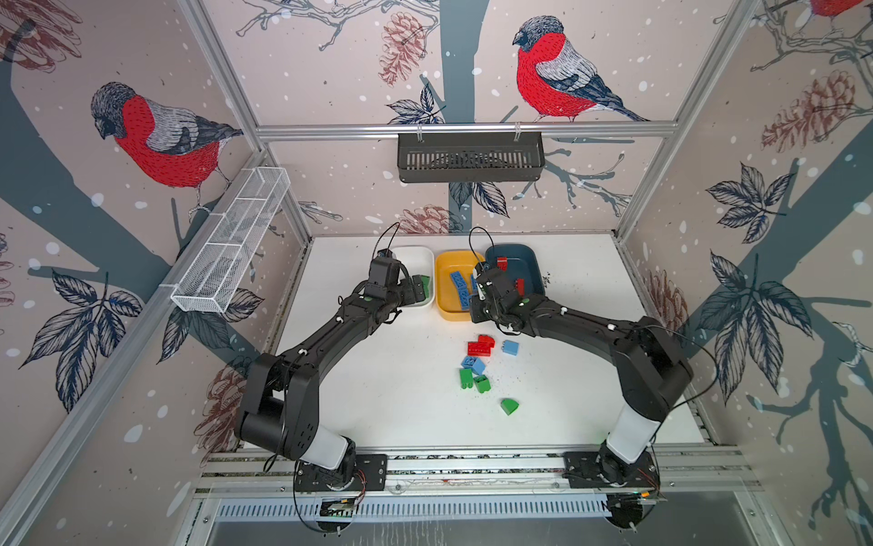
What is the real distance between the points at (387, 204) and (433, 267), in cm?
31.0
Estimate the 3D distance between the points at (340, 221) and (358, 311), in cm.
70.5
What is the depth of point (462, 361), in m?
0.919
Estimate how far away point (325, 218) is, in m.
1.220
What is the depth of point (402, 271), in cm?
72.6
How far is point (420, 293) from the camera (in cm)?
82.5
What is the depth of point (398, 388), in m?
0.873
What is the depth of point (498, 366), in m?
0.913
